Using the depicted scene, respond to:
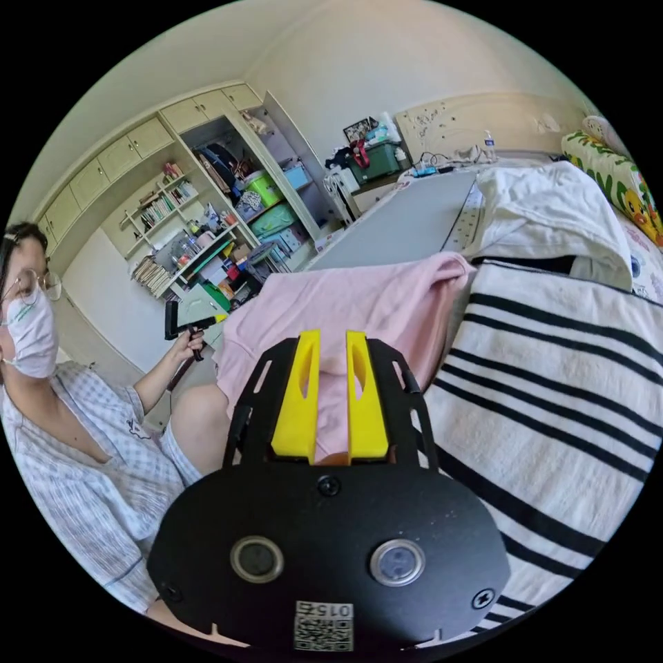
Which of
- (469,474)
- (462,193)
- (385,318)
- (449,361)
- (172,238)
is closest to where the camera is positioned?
(469,474)

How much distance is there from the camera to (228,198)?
1853 mm

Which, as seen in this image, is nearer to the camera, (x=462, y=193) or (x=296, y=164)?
(x=462, y=193)

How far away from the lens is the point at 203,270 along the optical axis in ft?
6.70

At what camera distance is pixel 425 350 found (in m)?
0.24

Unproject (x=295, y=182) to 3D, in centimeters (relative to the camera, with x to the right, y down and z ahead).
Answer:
(-54.3, -219.6, 222.2)

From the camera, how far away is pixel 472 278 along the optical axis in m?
0.20

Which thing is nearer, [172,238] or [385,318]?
[385,318]

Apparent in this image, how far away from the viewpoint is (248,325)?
1.719 feet

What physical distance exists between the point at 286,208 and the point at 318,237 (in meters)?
0.60

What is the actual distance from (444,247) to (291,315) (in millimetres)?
398

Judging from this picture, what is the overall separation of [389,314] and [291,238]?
271.8cm

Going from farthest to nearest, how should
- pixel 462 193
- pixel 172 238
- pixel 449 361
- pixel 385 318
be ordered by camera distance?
pixel 172 238
pixel 462 193
pixel 385 318
pixel 449 361

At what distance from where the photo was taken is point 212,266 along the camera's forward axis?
6.925 feet

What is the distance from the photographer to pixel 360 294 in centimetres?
36.1

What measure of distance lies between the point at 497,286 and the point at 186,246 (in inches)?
100.60

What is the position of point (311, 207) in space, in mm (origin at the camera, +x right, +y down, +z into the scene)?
(-346, -2063, 2678)

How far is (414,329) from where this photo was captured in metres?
0.29

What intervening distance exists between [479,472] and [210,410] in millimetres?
467

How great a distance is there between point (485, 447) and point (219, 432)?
1.554ft

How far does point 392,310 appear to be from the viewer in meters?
0.29

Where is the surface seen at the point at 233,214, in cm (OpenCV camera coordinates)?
(-118.9, -146.5, 186.5)
